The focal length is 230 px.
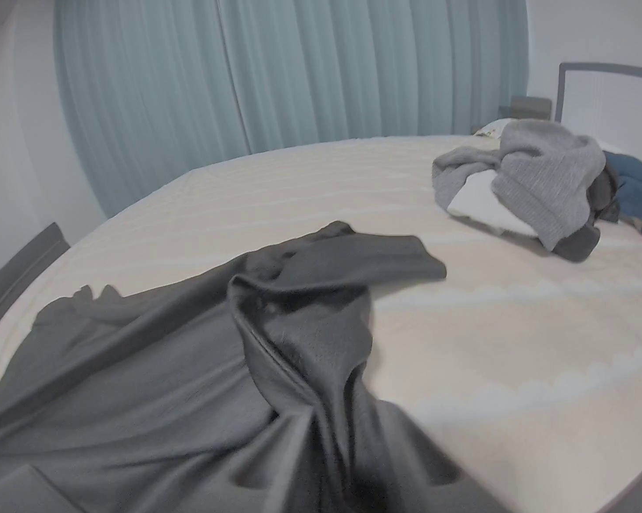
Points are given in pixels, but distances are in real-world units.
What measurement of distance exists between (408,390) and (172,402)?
13.0cm

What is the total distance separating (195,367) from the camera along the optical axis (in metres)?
0.118

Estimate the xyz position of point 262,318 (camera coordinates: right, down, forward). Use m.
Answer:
(-0.034, 0.035, 0.127)

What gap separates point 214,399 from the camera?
100 mm

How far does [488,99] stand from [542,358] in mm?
1653

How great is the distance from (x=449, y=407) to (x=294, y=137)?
1.441 m

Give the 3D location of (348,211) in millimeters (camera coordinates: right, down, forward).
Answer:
(33, -56, 281)

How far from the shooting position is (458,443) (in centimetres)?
6.8

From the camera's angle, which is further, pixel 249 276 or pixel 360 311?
pixel 249 276

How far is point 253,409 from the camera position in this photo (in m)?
0.091

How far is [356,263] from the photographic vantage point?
150mm

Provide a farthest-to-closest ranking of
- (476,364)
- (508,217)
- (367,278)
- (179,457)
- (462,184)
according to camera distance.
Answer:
1. (462,184)
2. (508,217)
3. (367,278)
4. (476,364)
5. (179,457)

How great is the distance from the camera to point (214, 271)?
163 mm

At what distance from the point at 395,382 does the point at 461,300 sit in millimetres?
76

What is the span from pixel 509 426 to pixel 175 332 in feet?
0.683

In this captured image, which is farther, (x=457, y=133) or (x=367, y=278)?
(x=457, y=133)

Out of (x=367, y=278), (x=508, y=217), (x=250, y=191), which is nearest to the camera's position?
(x=367, y=278)

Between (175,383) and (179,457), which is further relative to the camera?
(175,383)

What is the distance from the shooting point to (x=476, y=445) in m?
0.064

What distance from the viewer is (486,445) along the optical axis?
0.063 metres

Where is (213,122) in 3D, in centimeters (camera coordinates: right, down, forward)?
(-66.5, -83.9, 125.8)

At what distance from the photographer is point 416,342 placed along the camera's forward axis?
0.117 metres

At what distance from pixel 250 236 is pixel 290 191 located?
0.155 meters
